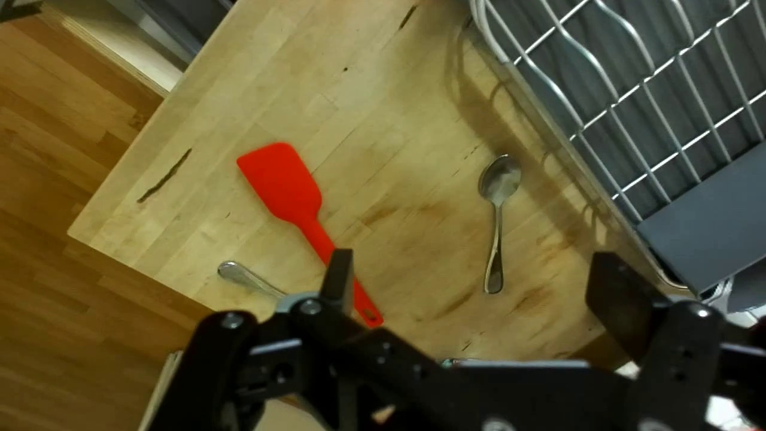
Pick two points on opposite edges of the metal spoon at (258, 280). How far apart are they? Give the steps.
Actual size ≈ 7.3 cm
Edges: (219, 266), (280, 289)
Apparent size = sqrt((280 - 219)^2 + (289 - 266)^2) = 65 px
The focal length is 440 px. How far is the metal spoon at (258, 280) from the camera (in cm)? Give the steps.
Distance = focal length * actual size / apparent size = 440 * 7.3 / 65 = 49.4 cm
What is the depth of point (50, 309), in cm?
161.0
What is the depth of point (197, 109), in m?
0.386
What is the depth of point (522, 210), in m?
0.477
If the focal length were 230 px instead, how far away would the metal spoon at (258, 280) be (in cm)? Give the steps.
Distance = focal length * actual size / apparent size = 230 * 7.3 / 65 = 25.8 cm
